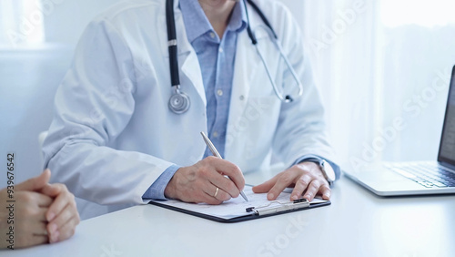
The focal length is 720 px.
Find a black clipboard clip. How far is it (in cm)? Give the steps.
Pixel: (278, 207)
Edges: (247, 211), (308, 202)
Size in the image = √((308 − 247)² + (211 − 202)²) = 62 px
Real size ≈ 9.9 cm
Distance from the camera = focal length × real size ÷ size in the image = 720 × 9.9 ÷ 62 = 115.0 cm
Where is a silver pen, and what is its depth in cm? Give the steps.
Pixel: (217, 155)
Edges: (201, 132), (247, 200)
Size in the image = √((247 − 201)² + (200 − 132)²) = 82 px
Real size ≈ 14.0 cm
Distance from the camera = focal length × real size ÷ size in the image = 720 × 14.0 ÷ 82 = 122.9 cm
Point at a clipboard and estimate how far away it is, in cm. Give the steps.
Pixel: (244, 207)
Edges: (149, 203), (329, 203)
Size in the image = 329 − 149 = 180 px
Real size ≈ 28.7 cm
Distance from the camera = focal length × real size ÷ size in the image = 720 × 28.7 ÷ 180 = 114.8 cm
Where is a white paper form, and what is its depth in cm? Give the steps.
Pixel: (234, 205)
Edges: (156, 201), (323, 200)
Size in the image = √((323 − 156)² + (201 − 200)²) = 167 px
Real size ≈ 27.0 cm
Distance from the camera = focal length × real size ÷ size in the image = 720 × 27.0 ÷ 167 = 116.4 cm
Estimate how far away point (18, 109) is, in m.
1.631
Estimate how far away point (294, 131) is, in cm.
161.0
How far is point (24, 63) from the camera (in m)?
1.660
